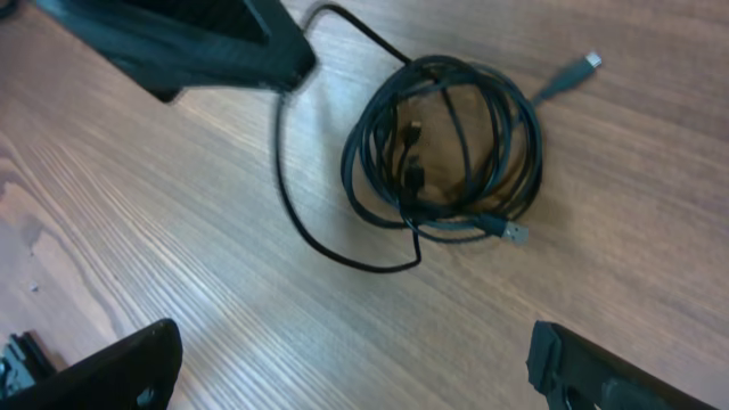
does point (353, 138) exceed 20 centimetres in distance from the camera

Yes

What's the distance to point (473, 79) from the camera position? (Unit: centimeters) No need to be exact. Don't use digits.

Twenty-seven centimetres

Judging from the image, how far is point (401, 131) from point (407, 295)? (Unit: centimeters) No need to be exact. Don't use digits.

Thirteen centimetres

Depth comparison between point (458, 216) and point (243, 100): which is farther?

Point (243, 100)

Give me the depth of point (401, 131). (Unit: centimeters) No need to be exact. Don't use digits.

Thirty centimetres

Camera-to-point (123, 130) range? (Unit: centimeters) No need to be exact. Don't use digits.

Forty-five centimetres

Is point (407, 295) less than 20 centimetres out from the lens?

No

